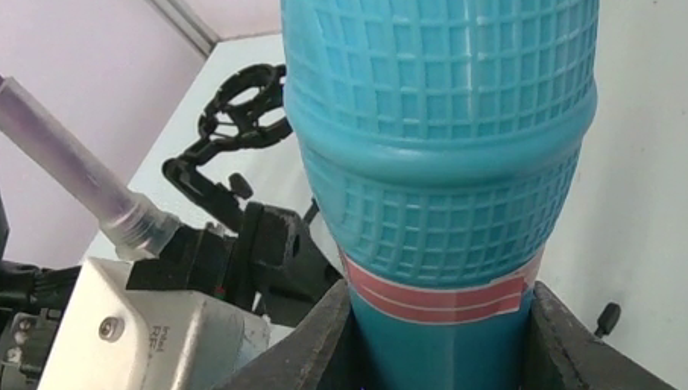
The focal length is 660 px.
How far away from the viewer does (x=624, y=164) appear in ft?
1.66

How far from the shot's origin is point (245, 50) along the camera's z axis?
3.209 feet

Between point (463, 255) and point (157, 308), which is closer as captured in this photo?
point (463, 255)

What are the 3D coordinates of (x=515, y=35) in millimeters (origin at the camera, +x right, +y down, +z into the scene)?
(20, -18, 73)

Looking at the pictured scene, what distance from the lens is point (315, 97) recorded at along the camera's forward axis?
0.276 ft

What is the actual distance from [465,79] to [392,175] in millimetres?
15

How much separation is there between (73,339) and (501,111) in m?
0.12

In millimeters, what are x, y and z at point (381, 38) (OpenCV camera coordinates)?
(5, -18, 75)

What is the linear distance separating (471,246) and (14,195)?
89.8cm

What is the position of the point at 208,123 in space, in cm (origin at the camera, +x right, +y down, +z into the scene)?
(-10.0, -5.4, 52.5)

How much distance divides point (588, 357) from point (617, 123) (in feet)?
1.62

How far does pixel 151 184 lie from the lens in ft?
2.95

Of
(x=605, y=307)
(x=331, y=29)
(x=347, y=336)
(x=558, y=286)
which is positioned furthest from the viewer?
(x=558, y=286)

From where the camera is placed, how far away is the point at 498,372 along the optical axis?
0.11 meters

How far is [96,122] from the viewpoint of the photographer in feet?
3.15

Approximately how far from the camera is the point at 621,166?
50.8cm

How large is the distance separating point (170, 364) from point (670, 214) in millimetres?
422

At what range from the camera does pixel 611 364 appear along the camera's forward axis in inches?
3.46

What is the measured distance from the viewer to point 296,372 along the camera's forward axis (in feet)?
0.30

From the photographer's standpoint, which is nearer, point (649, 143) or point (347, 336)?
point (347, 336)

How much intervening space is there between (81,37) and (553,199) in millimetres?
956

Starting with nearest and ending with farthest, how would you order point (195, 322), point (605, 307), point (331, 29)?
point (331, 29) → point (195, 322) → point (605, 307)
